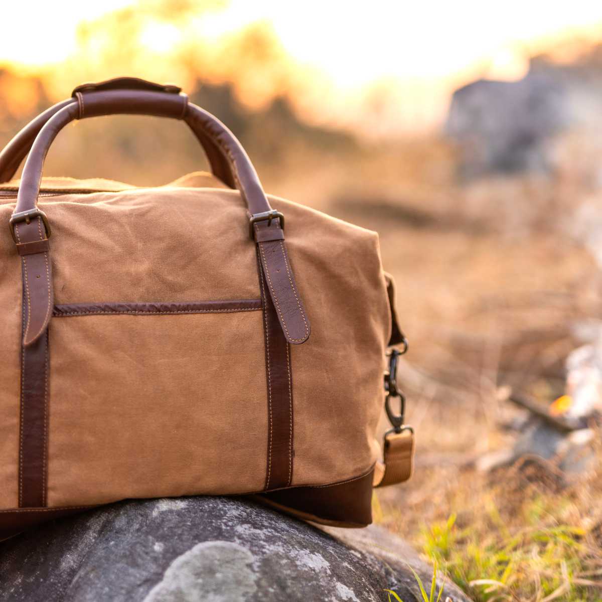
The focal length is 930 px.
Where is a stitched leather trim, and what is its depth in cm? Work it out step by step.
Location: (34, 364)
Edges: (32, 503), (34, 219)
Size in the image = sqrt((34 - 32)^2 + (503 - 219)^2) = 284 px
Physical size ≈ 24.4 cm
Distance = focal length * physical size / size in the image = 930 * 24.4 / 284 = 79.9 cm
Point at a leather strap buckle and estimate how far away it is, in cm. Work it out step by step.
Location: (27, 220)
Edges: (8, 223), (47, 218)
Size in the image = sqrt((47 - 8)^2 + (223 - 218)^2) = 39 px
Physical size ≈ 3.4 cm
Distance = focal length * physical size / size in the image = 930 * 3.4 / 39 = 81.1 cm
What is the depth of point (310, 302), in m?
0.89
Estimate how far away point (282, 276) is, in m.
0.88
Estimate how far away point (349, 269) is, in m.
0.91
